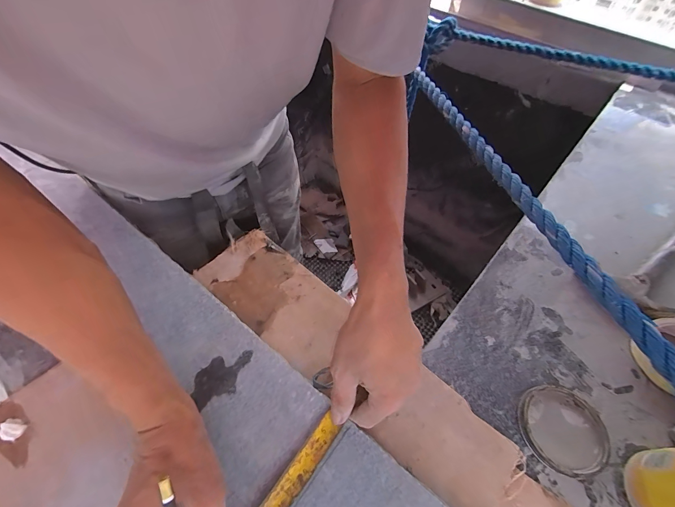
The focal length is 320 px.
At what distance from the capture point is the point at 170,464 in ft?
0.803

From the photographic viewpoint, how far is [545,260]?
0.497m

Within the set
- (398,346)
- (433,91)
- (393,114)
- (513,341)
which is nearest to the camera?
(398,346)

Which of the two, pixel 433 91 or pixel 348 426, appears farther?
pixel 433 91

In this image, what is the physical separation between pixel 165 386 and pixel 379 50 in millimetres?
335

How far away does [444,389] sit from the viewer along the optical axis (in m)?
0.359

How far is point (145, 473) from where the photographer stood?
0.796ft

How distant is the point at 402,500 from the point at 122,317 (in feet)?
0.980

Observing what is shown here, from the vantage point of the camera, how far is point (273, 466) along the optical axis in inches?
11.91

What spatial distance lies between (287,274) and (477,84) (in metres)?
1.136

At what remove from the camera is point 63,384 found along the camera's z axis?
1.172 feet

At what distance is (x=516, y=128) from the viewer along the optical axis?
3.656 ft

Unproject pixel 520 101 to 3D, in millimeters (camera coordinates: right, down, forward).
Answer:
(623, -517, 1077)

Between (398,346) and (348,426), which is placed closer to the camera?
(398,346)

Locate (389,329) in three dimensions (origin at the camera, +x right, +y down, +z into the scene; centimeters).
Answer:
(4.3, 6.2, 26.1)

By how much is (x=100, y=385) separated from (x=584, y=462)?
18.51 inches

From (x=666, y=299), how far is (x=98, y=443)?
0.792 m

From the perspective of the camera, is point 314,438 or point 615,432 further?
point 615,432

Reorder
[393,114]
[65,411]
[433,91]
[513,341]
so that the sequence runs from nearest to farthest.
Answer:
[393,114]
[65,411]
[513,341]
[433,91]

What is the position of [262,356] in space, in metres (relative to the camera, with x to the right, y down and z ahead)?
(-0.085, 0.117, 0.360)

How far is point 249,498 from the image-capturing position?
285 millimetres

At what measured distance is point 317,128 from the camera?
1.952 m

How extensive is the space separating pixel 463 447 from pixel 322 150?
1878 millimetres
